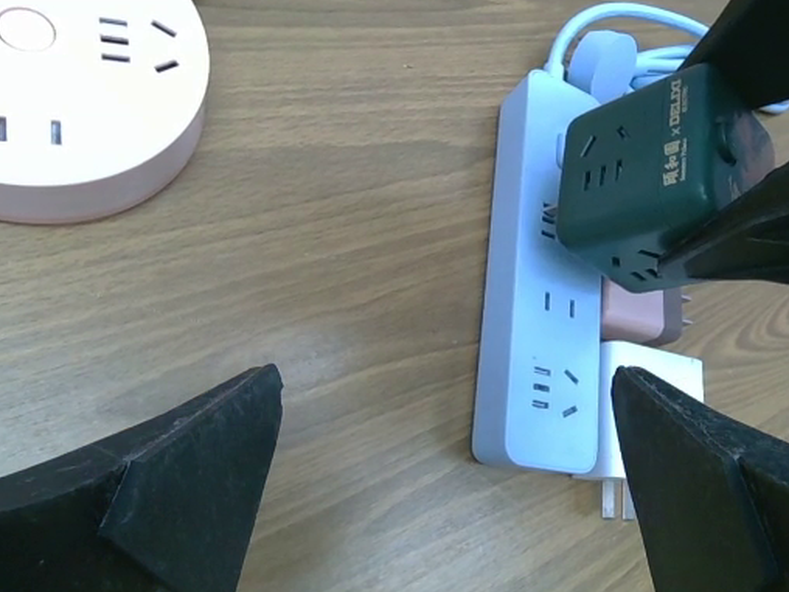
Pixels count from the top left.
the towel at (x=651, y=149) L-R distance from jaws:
no towel in view
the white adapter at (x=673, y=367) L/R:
right
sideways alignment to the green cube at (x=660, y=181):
6.5 cm right
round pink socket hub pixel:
(x=62, y=86)
